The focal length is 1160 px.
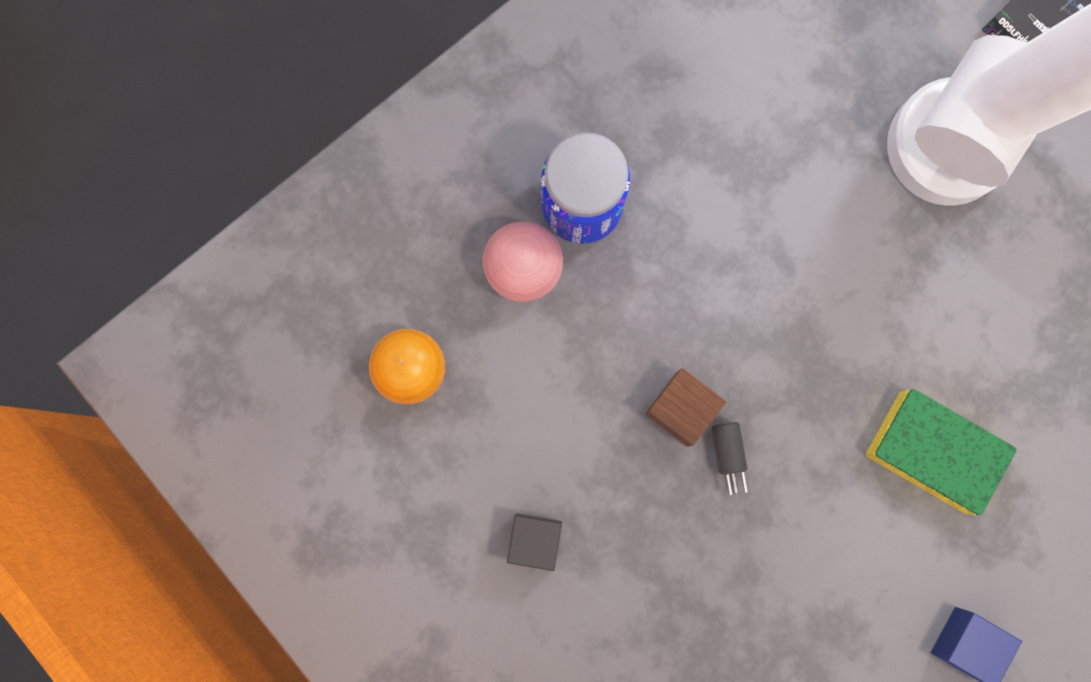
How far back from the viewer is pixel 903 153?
97.3cm

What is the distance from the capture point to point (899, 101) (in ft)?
3.323

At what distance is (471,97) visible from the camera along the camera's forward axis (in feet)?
3.327

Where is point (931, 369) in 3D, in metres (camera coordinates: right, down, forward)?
(0.328, 0.024, 0.987)

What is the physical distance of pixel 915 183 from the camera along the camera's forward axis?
0.979 metres

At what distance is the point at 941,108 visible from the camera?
0.890 m

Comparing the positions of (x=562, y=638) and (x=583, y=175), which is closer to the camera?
(x=583, y=175)

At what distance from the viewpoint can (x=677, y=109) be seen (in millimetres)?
1012

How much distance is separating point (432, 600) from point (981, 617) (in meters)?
0.443

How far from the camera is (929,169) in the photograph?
97.0 centimetres

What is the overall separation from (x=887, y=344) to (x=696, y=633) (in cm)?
29.3

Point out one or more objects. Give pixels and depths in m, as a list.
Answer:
- jar [584,187]: 0.891 m
- plug [730,453]: 0.948 m

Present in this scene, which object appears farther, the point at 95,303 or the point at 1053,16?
the point at 95,303

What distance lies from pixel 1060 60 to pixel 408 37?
1.145 meters

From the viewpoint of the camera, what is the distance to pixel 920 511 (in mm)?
973

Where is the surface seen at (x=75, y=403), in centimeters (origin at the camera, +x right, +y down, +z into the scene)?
(-67.4, 9.0, 166.3)

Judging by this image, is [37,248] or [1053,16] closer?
[1053,16]

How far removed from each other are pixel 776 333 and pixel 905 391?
0.116 metres
